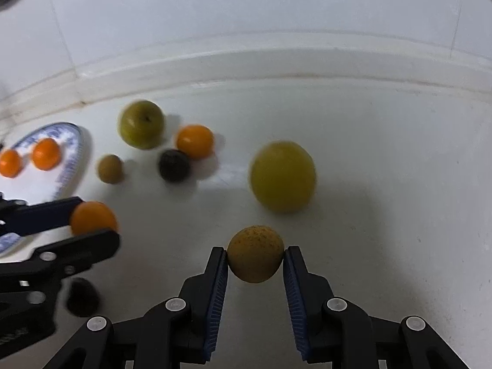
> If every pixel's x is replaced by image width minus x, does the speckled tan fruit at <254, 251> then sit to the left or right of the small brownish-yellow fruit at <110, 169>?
Left
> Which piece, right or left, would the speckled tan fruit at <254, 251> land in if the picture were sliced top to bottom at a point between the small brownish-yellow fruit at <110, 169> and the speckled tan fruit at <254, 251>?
Right
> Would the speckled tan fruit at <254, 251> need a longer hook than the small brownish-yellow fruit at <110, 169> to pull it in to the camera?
No
